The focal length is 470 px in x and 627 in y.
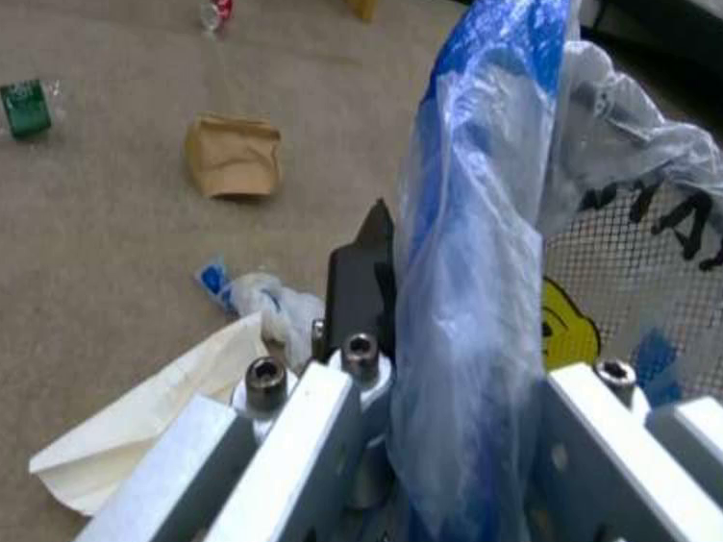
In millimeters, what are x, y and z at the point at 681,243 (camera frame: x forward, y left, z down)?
(185, -128, -8)

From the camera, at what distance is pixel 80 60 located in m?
0.907

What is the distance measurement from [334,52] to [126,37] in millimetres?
544

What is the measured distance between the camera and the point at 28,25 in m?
0.928

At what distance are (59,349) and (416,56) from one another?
1.254m

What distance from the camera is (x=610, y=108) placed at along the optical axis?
6.41 inches

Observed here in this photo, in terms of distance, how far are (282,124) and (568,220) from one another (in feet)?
2.820

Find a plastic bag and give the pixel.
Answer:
(478,280)

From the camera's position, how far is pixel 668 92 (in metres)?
2.242

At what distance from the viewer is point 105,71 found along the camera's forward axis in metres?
0.911

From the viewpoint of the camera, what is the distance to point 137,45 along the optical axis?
3.328ft

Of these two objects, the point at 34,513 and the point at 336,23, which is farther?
the point at 336,23

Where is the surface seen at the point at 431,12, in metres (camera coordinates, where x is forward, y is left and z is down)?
(1.885, -0.290, -0.798)

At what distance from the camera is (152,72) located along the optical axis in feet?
3.148

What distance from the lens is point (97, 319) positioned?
571 mm

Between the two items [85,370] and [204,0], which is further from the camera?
[204,0]

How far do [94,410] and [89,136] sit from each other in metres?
0.426

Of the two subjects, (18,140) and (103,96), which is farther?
(103,96)
